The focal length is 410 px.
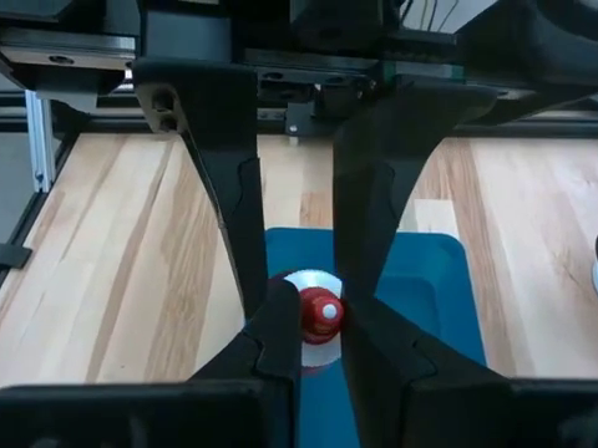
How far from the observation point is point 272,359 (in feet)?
0.21

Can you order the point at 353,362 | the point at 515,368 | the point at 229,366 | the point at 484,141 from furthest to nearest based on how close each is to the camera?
the point at 484,141 > the point at 515,368 > the point at 353,362 > the point at 229,366

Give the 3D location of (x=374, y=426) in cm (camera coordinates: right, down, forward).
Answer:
(1.4, 3.7, 7.4)

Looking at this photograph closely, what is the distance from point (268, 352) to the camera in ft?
0.22

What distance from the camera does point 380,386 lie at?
0.229 ft

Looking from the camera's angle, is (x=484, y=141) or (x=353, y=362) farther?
(x=484, y=141)

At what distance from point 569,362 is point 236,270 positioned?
37.9cm

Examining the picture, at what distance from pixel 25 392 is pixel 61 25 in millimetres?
105

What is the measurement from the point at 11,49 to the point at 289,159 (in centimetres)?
42.2

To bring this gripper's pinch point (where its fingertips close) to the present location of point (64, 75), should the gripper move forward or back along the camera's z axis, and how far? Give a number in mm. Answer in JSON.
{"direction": "forward", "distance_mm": 21}

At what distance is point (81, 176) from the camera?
512 millimetres

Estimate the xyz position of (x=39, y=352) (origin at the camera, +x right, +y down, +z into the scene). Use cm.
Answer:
(-25.4, 12.6, 37.8)

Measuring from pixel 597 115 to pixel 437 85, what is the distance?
553 millimetres

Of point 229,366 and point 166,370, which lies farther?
point 166,370

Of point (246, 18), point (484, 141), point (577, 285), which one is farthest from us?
point (484, 141)

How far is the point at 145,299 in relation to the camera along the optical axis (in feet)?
1.35

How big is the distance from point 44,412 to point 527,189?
1.762 ft

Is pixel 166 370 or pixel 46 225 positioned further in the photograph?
pixel 46 225

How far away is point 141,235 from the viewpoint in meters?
0.46

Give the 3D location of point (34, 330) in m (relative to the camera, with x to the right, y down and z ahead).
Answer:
(-0.268, 0.108, 0.391)

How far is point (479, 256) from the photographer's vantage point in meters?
0.43

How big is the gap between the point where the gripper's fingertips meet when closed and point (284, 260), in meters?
0.30

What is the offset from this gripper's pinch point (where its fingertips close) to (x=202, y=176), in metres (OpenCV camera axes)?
(-0.032, -0.032, 0.001)

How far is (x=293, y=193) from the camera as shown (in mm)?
487

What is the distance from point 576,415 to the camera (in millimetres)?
36

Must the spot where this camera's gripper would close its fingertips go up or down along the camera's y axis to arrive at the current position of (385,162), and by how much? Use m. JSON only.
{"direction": "up", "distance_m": 0.037}

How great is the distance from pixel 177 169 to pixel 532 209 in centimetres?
42.7
